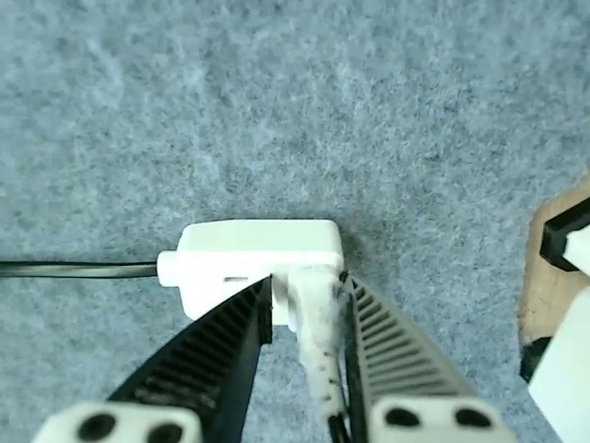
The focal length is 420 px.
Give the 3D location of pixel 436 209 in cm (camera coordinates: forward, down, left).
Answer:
(13.4, -0.4, -4.5)

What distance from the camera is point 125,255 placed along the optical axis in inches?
5.51

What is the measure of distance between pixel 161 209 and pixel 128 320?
4.7 cm

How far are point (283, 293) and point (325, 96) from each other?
6.0 centimetres

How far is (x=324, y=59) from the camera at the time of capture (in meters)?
0.114

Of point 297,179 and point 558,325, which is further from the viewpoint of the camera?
point 558,325

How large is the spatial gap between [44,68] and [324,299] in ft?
0.329

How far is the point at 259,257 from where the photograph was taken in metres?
0.125

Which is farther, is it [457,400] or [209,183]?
[209,183]

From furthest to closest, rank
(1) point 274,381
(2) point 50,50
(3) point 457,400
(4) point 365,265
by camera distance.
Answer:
(1) point 274,381, (4) point 365,265, (2) point 50,50, (3) point 457,400

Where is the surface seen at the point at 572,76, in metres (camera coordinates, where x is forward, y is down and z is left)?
(0.117, -0.041, -0.078)

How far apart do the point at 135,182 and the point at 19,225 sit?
0.042 meters

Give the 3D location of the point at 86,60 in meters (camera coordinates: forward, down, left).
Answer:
(0.114, -0.044, 0.057)

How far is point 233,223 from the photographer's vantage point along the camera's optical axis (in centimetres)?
13.3

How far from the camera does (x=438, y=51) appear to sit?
11.4cm

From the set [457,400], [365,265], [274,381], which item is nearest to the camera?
[457,400]

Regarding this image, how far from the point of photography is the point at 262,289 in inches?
4.65

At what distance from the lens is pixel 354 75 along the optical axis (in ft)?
0.382

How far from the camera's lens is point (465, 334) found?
0.508 feet

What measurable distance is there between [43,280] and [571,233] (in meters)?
0.174

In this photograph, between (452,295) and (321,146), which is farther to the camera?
(452,295)

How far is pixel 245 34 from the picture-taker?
0.366 ft

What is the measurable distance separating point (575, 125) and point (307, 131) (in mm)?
79
